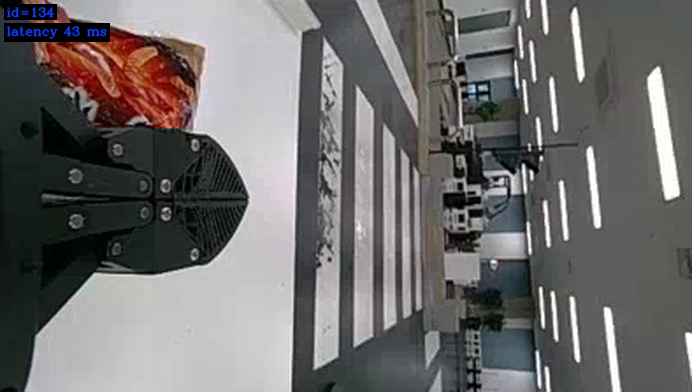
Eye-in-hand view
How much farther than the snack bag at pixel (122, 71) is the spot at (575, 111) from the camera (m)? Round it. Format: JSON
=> {"answer_m": 6.2}
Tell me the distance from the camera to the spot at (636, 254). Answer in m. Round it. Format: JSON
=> {"answer_m": 4.2}
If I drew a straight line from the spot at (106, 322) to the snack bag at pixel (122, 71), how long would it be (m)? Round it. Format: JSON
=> {"answer_m": 0.2}
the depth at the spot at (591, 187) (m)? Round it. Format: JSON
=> {"answer_m": 5.7}
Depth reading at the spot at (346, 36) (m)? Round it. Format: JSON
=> {"answer_m": 3.2}
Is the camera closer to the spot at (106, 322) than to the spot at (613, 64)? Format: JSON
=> {"answer": true}
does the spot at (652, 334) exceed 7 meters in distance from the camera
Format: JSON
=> {"answer": false}
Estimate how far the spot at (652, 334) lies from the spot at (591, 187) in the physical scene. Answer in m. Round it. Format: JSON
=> {"answer_m": 2.5}
